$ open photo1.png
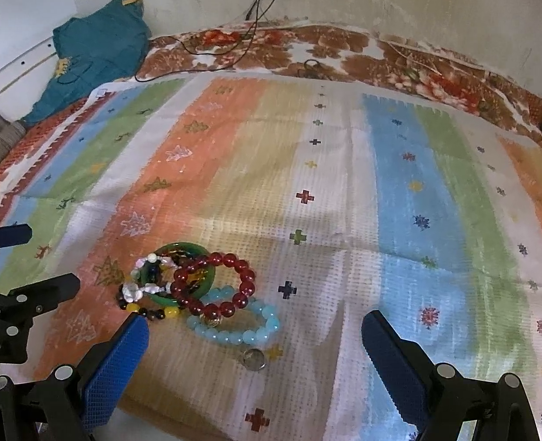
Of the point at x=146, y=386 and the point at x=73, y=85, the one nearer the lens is the point at x=146, y=386.
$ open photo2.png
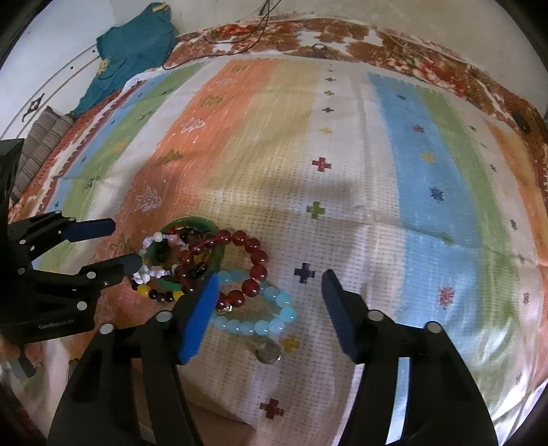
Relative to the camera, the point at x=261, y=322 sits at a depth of fifteen centimetres.
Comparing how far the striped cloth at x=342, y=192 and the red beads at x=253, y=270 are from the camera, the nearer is the red beads.
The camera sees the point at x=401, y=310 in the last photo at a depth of fourteen centimetres.
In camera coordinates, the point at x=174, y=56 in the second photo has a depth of forty-eight centimetres.
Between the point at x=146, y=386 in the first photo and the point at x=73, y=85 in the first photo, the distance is eighty-five centimetres.
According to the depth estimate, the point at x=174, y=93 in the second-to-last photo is fifty-one centimetres from the camera.
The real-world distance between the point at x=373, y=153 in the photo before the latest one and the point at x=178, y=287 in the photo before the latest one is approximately thirty-one centimetres.
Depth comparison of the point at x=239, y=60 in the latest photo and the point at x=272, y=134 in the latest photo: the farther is the point at x=239, y=60 in the latest photo.
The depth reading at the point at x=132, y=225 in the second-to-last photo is twenty-nine centimetres.
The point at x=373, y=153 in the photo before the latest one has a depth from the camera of thirty-six centimetres.
